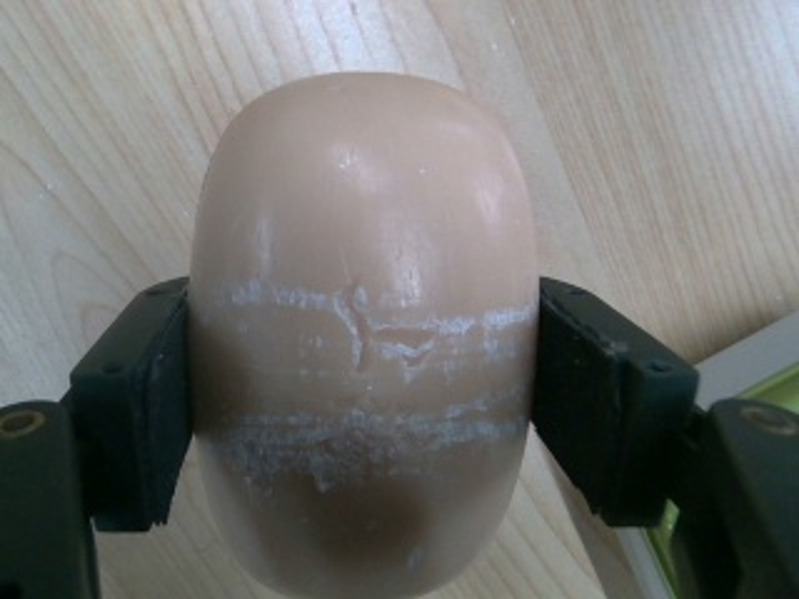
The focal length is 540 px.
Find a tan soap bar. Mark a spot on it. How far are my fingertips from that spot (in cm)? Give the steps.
Where the fingertips would meet: at (371, 330), depth ≈ 11.2 cm
Tan soap bar: at (363, 280), depth ≈ 7.3 cm
Forward = object depth − fingertip depth = 7.3 − 11.2 = -3.9 cm
Right of the fingertips ≈ -0.4 cm
Down from the fingertips ≈ -0.9 cm
Total distance = √(forward² + right² + down²) = √((-3.9)² + (-0.4)² + (-0.9)²) = 4.0 cm
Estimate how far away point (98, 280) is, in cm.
14.0
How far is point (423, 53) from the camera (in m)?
0.139
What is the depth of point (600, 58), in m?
0.144
